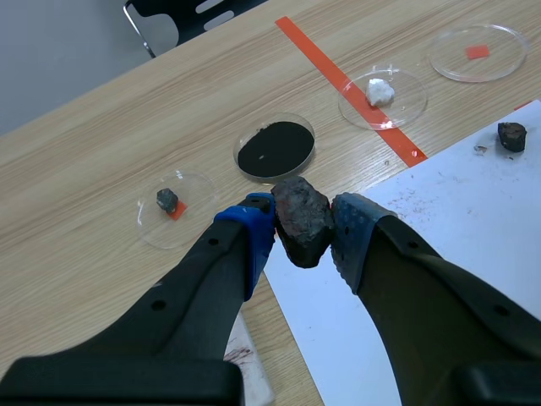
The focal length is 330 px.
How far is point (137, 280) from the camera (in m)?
0.310
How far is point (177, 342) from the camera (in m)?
0.072
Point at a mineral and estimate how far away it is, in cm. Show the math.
Position in the image: (300, 216)
Edges: (297, 176), (311, 267)
Span in the image = √((311 − 297)² + (267 − 176)²) = 92 px
Physical span ≈ 3.4 cm
Depth = focal length × physical span / span in the image = 330 × 3.4 / 92 = 12.2 cm
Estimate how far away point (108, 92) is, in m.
0.487
